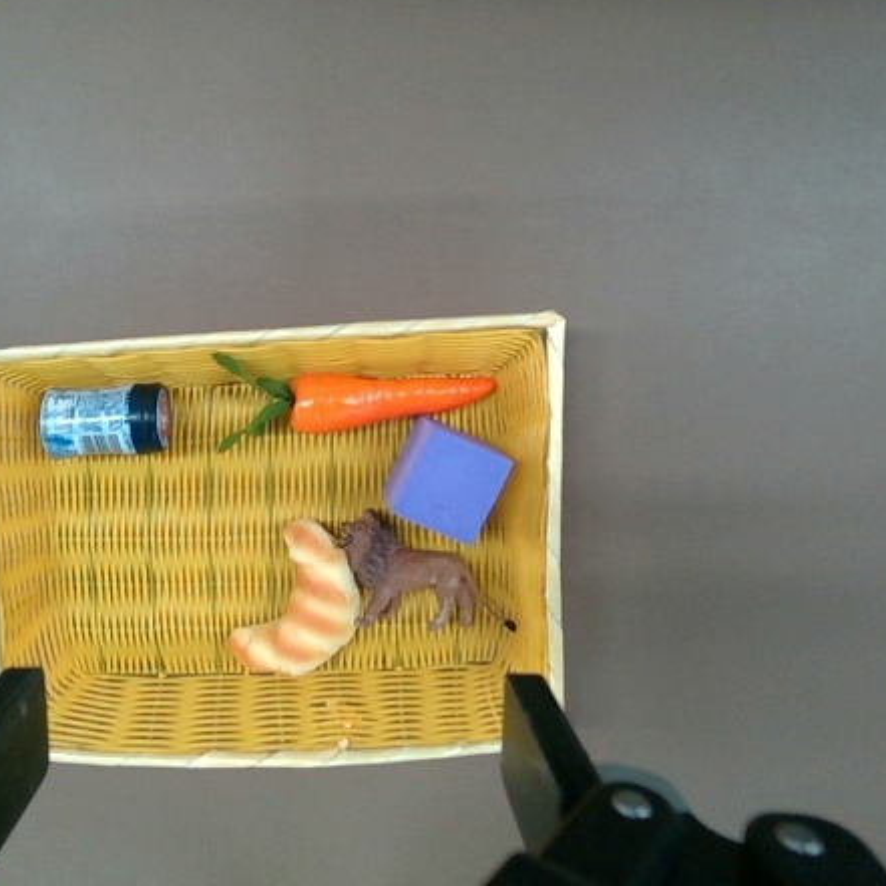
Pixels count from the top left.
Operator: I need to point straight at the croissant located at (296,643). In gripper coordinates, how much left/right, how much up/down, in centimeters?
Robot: Left 1.2 cm, down 14.9 cm
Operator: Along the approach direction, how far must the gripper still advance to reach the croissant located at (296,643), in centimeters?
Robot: 36.4 cm
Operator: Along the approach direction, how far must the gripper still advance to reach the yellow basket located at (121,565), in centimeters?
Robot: 39.9 cm
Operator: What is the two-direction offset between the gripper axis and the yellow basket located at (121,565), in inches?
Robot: Left 5.6 in, down 4.1 in
